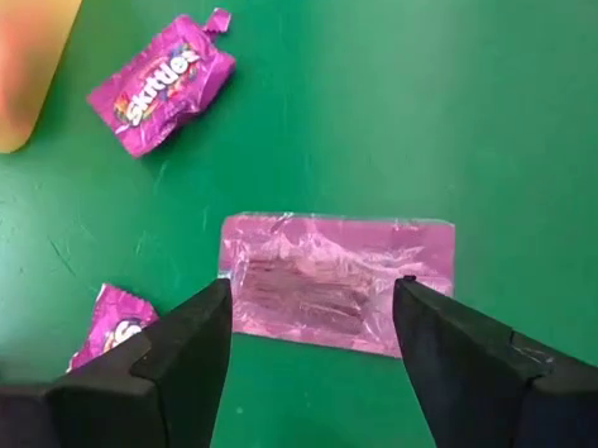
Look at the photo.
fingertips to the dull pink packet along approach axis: 77 mm
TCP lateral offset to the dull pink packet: 19 mm right
